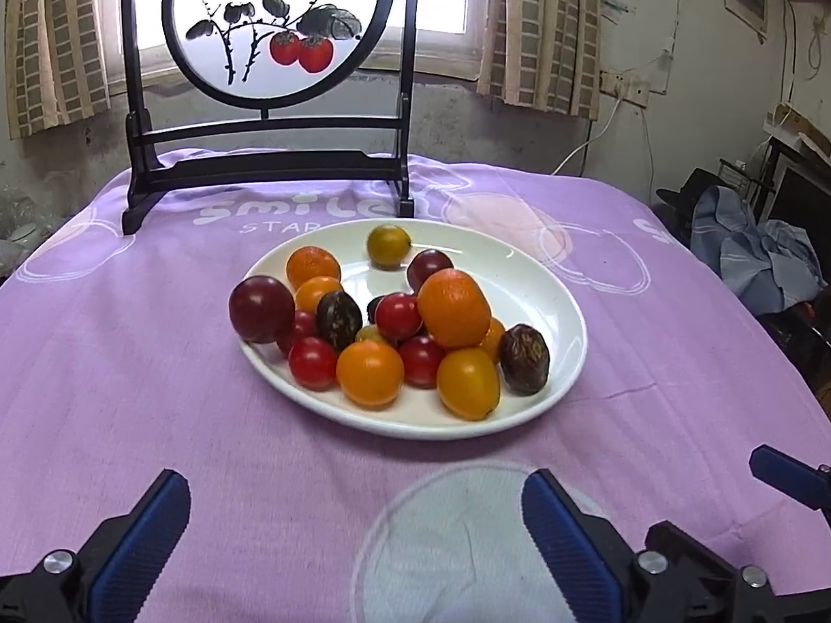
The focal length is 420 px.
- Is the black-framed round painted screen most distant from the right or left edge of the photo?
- right
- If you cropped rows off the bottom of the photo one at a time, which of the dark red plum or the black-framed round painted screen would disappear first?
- the dark red plum
